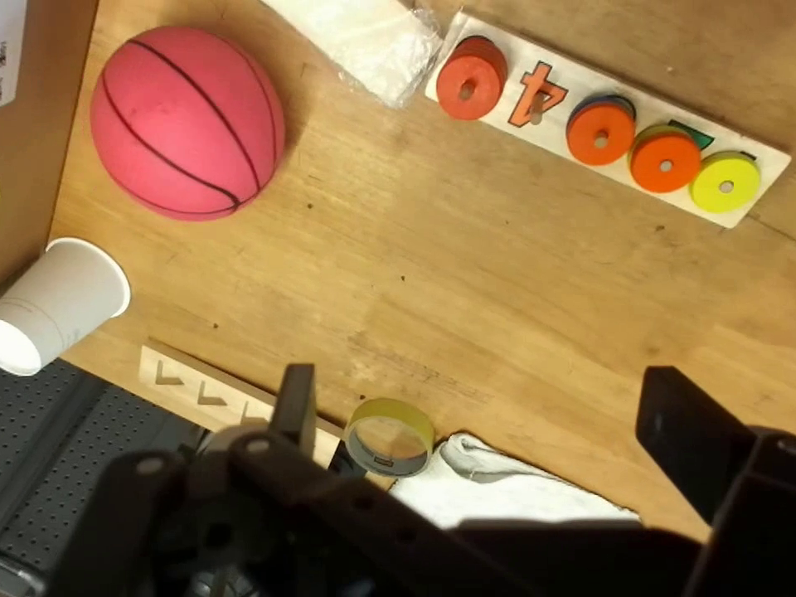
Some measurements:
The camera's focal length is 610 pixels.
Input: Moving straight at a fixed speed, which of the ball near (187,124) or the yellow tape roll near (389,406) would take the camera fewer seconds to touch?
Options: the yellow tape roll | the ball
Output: the ball
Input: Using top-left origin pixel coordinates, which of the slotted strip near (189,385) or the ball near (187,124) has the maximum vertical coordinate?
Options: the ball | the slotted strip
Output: the slotted strip
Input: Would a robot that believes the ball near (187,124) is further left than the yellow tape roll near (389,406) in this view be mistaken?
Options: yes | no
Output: no
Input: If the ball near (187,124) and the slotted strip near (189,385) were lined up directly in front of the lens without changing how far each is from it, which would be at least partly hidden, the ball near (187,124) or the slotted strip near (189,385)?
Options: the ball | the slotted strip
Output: the slotted strip
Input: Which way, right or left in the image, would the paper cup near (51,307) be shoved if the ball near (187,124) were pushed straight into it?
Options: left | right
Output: left
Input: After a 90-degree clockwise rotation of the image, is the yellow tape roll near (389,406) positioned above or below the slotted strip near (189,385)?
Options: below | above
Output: below
